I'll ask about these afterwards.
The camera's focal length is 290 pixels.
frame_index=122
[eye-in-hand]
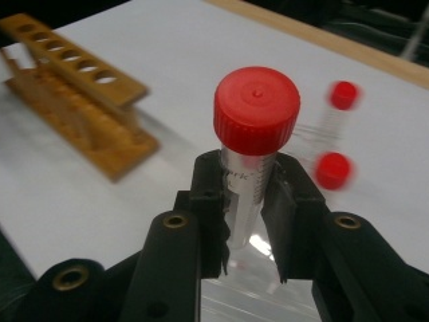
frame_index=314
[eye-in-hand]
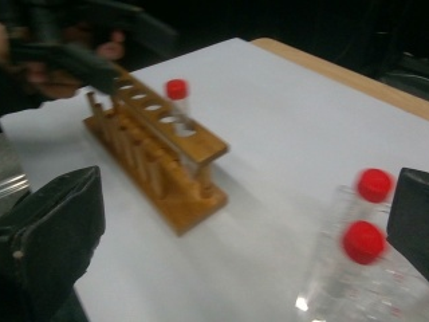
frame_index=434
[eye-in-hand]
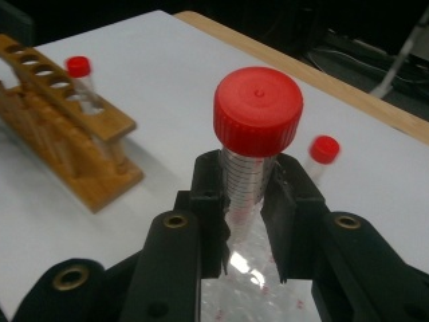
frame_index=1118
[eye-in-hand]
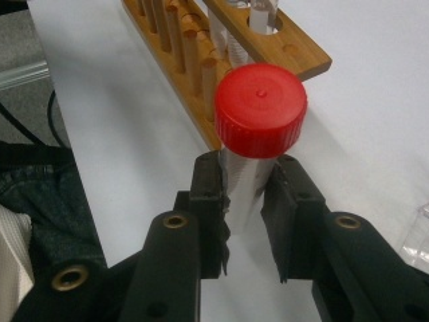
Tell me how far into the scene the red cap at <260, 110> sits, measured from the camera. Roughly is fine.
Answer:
It's roughly 2 in from the lens.
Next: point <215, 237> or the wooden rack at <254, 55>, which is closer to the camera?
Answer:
Point <215, 237> is in front.
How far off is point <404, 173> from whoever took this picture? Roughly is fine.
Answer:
9 in, roughly.
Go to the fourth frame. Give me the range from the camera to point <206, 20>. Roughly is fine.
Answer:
Close to 11 in.
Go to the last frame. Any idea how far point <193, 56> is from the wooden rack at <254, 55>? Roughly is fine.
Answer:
Around 2 in, point to point.
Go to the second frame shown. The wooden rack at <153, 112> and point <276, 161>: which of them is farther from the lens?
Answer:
Point <276, 161>, I'd say.
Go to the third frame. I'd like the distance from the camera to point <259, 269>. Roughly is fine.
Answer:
It's about 8 in away.
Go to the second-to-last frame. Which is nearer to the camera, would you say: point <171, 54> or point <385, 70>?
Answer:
Point <171, 54> is in front.
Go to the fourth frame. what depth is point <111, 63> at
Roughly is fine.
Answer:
It's about 11 in away.
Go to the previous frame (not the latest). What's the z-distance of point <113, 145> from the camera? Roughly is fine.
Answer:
Roughly 11 in.
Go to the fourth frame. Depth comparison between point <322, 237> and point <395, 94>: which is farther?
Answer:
Point <395, 94> is more distant.
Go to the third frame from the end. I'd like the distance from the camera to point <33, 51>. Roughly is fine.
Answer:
Somewhere near 7 in.
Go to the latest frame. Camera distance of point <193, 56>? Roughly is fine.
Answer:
Depth: 8 in.
